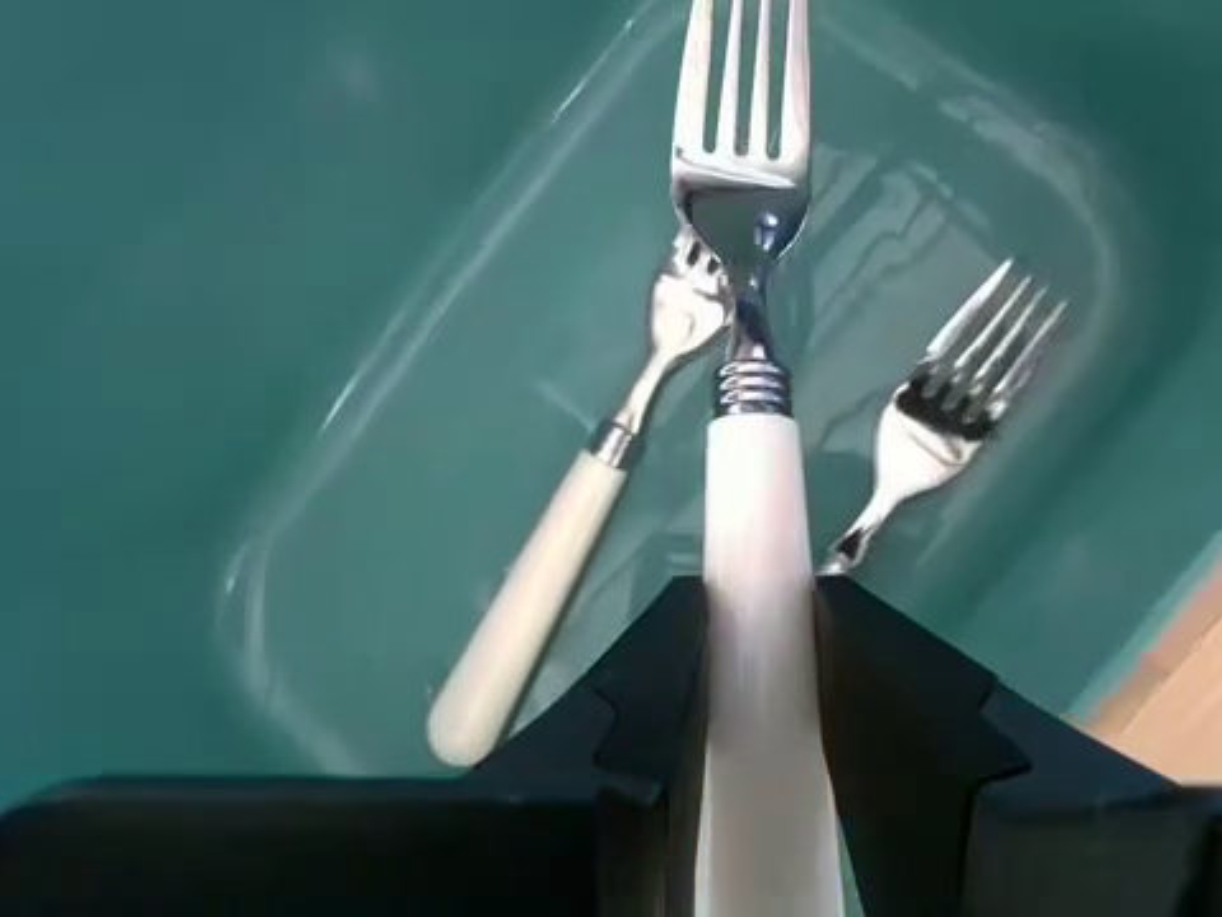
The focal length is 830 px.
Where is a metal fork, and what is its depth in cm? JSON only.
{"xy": [968, 378], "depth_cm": 19.4}
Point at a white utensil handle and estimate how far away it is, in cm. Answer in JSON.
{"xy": [472, 711], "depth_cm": 20.7}
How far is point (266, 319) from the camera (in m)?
0.18
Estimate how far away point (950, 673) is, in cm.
7.6
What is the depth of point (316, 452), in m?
0.22
